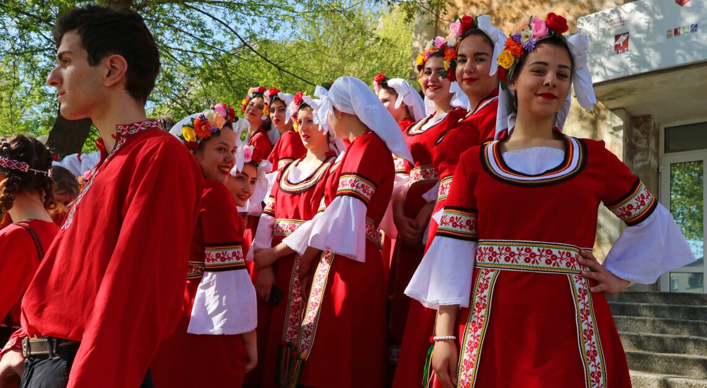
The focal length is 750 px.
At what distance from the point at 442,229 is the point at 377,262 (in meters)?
1.33

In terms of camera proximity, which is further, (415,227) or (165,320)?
(415,227)

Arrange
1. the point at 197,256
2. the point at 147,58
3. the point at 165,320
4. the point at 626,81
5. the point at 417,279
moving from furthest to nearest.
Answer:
1. the point at 626,81
2. the point at 197,256
3. the point at 417,279
4. the point at 147,58
5. the point at 165,320

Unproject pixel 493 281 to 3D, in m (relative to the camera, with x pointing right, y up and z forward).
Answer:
(0.50, -0.31, 2.68)

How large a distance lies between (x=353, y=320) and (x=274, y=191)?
4.70 feet

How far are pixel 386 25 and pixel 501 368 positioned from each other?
70.9ft

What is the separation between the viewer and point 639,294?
26.1ft

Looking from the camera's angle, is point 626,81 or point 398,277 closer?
point 398,277

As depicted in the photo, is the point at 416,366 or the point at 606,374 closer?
the point at 606,374

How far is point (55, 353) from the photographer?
2066 millimetres

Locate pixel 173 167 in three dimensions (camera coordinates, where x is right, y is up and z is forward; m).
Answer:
(-0.50, 0.07, 2.07)

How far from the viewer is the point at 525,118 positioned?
115 inches

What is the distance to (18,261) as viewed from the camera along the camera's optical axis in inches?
130

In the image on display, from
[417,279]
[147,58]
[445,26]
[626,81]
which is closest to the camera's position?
[147,58]

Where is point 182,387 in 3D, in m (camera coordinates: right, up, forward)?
(-0.87, -0.98, 3.79)

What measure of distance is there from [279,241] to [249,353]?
3.56 feet

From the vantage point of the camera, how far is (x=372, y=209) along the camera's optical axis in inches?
163

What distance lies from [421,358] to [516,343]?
750 mm

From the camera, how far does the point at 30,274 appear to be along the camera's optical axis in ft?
10.8

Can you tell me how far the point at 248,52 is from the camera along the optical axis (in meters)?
13.0

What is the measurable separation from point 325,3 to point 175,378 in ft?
31.2

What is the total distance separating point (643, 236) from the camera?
280 centimetres

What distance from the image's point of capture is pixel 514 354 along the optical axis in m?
2.57
